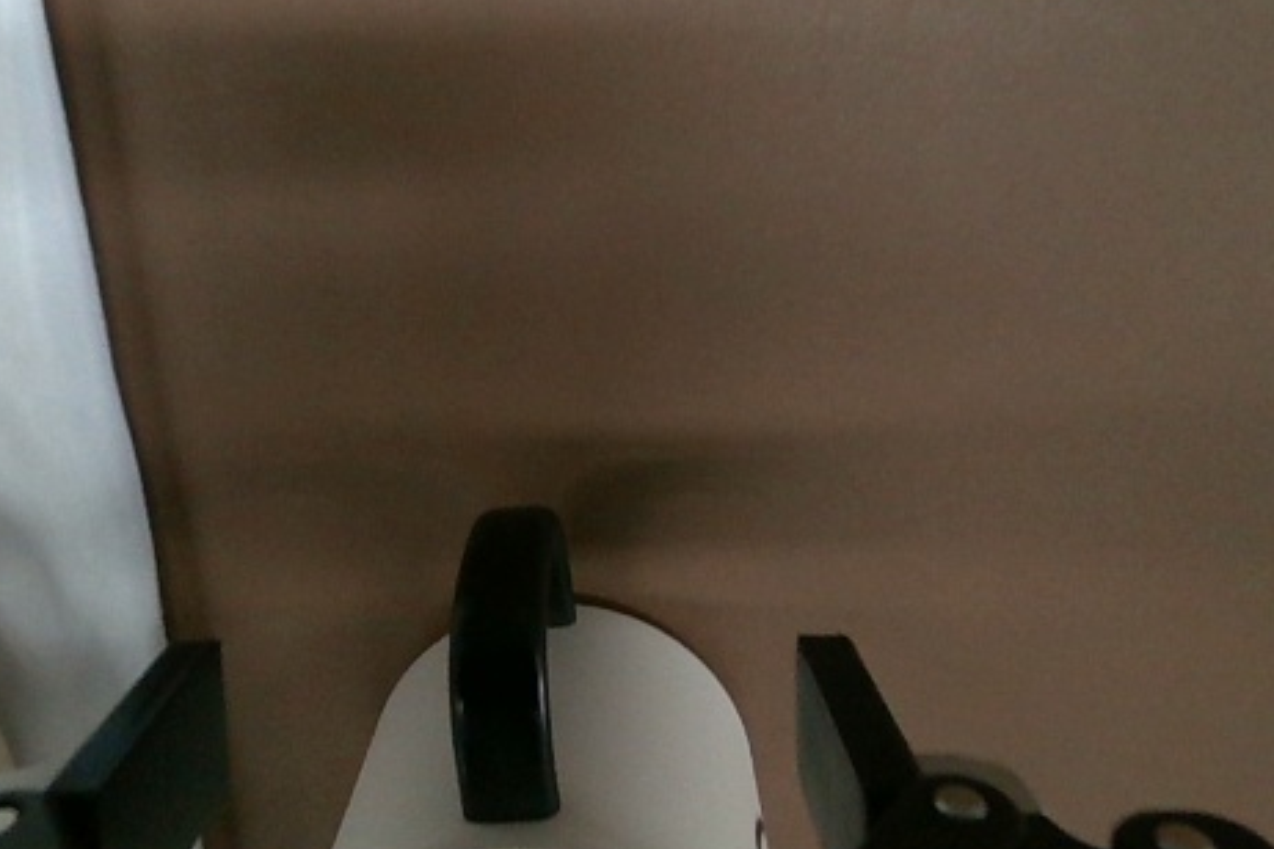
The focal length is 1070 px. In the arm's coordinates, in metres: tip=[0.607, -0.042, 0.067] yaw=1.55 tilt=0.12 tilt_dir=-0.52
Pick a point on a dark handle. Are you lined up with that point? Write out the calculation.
Dark handle: at (508, 660)
Where the gripper would land: (517, 627)
Gap right in the image ≈ -0.001 m
Gap up in the image ≈ -0.003 m
Image right, in the arm's axes = (cos(yaw), sin(yaw)) = (cos(1.55), sin(1.55)) = (0.021, 1.000)
Image up, in the arm's axes = (-sin(yaw), cos(yaw)) = (-1.000, 0.021)
Move = gap right * image right + gap up * image up = -0.001 * (0.021, 1.000) + (-0.003) * (-1.000, 0.021) = (0.003, -0.001) m
Target = tip + move = (0.607, -0.042) + (0.003, -0.001) = (0.610, -0.043) m
Length of the move = sqrt(0.003^2 + (-0.001)^2) = 0.003 m
Lined up (within 0.02 m)? 0.003 < 0.02, so yes
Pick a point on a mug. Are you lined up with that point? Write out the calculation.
Mug: at (616, 767)
Where the gripper would land: (517, 627)
Gap right in the image ≈ 0.016 m
Gap up in the image ≈ -0.035 m
Image right, in the arm's axes = (cos(yaw), sin(yaw)) = (cos(1.55), sin(1.55)) = (0.021, 1.000)
Image up, in the arm's axes = (-sin(yaw), cos(yaw)) = (-1.000, 0.021)
Move = gap right * image right + gap up * image up = 0.016 * (0.021, 1.000) + (-0.035) * (-1.000, 0.021) = (0.035, 0.015) m
Target = tip + move = (0.607, -0.042) + (0.035, 0.015) = (0.642, -0.027) m
Length of the move = sqrt(0.035^2 + 0.015^2) = 0.038 m
Lined up (within 0.02 m)? 0.038 >= 0.02, so no
